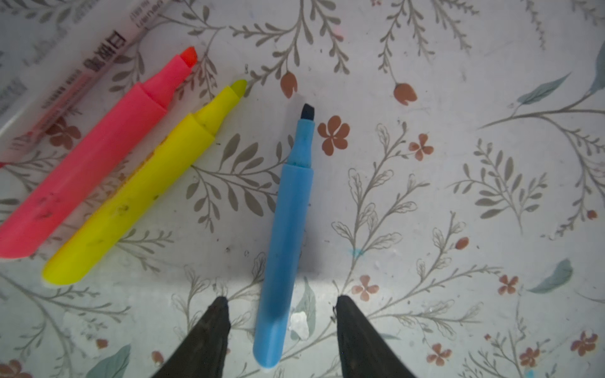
Where along the depth axis is the white printed pen at (65, 65), counting from the camera (metres)?
0.082
what is distance of the spot at (73, 272) to the camera
(in metres)
0.096
So how far away from us is the spot at (497, 129) in this picture (metres)?
0.108
Does the spot at (402, 264) lie beyond 0.051m of the camera? (yes/no)
yes
camera to the spot at (293, 365) distance pls
(in metres)
0.121
